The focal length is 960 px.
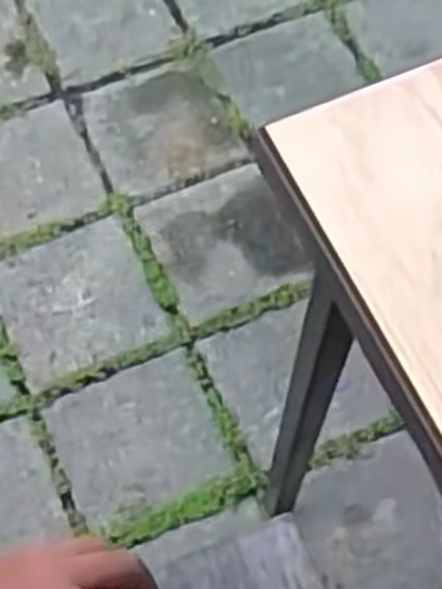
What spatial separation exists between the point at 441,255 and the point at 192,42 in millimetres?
1110

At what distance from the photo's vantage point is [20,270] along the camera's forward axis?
130.3 centimetres

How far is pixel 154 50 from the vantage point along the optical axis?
4.875ft

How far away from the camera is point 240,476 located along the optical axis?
3.806 ft

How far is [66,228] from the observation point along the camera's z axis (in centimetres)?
133.4

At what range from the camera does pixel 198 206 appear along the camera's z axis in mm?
1360

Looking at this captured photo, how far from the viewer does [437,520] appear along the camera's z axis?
3.713ft

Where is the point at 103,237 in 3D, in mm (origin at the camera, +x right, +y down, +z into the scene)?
(-162, -77, 1327)

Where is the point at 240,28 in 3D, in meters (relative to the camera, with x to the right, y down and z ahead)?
(0.030, -0.408, 1.501)

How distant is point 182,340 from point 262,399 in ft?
0.437

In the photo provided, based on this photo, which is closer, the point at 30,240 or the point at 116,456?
the point at 116,456

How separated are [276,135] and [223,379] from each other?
0.778m

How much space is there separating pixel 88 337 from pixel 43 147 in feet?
1.018

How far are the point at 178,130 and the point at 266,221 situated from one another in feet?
0.688

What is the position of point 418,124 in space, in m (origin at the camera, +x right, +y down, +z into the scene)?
(0.099, -0.085, 0.483)

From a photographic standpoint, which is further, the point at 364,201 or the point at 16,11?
the point at 16,11

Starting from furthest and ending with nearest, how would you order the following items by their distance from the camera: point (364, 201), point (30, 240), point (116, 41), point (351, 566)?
point (116, 41)
point (30, 240)
point (351, 566)
point (364, 201)

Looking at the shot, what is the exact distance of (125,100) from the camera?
57.11 inches

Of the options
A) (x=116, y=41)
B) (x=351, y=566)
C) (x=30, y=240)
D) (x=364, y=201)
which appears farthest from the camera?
(x=116, y=41)

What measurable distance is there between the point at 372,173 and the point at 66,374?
0.833 meters

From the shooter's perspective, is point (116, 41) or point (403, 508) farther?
point (116, 41)

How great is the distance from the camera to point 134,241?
4.341ft

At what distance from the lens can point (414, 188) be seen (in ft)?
1.529
